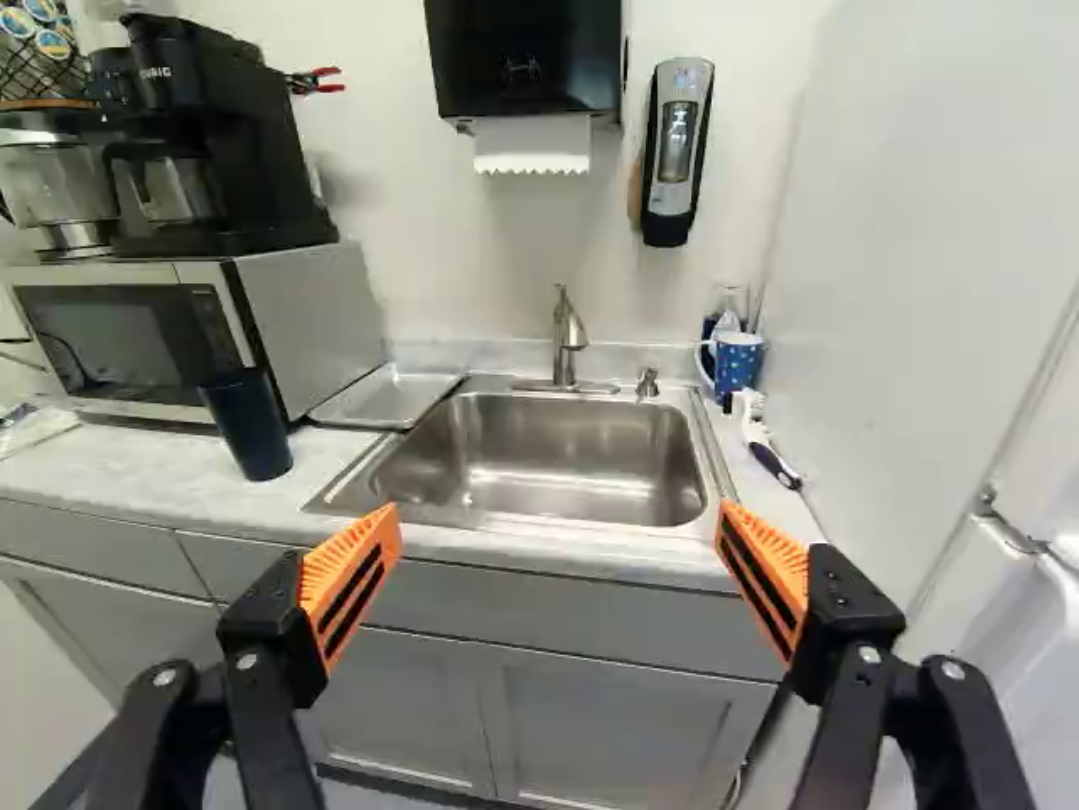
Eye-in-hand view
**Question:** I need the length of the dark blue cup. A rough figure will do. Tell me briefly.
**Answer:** A ruler laid along the dark blue cup would read about 17 cm.

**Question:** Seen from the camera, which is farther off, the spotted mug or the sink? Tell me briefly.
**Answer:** For the spotted mug versus the sink, the deeper object is the sink.

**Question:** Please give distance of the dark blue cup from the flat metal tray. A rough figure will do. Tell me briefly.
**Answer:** distance from the dark blue cup to the flat metal tray is roughly 35 cm

